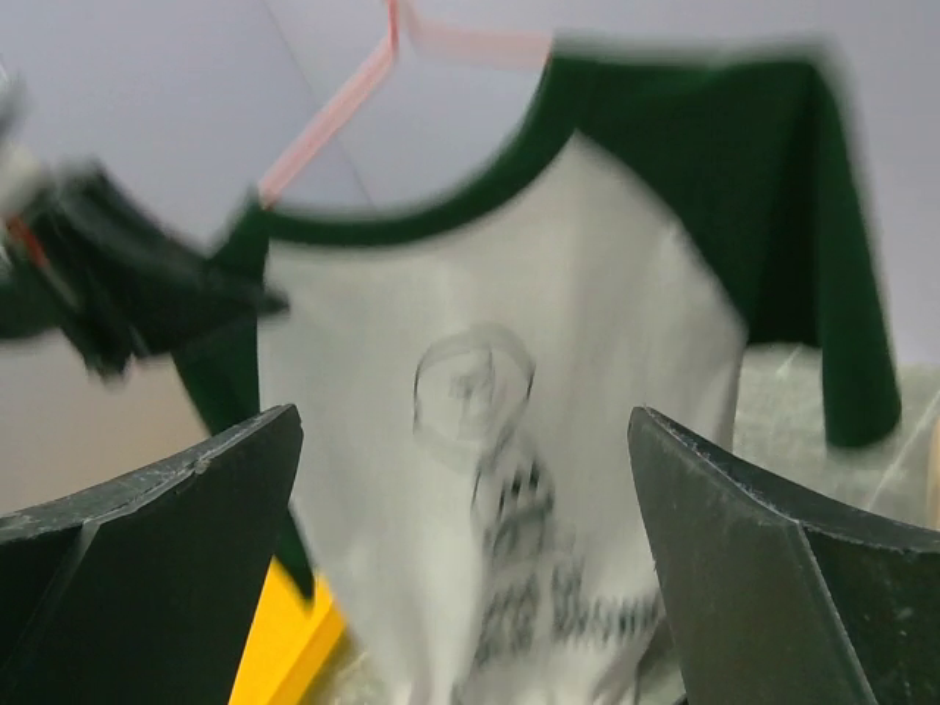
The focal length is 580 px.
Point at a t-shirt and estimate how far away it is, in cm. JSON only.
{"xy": [664, 223], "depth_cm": 34.9}
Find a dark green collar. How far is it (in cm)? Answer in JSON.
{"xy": [550, 124], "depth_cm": 30.0}
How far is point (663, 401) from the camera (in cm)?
39.4
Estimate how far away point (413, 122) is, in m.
0.831
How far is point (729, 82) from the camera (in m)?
0.300
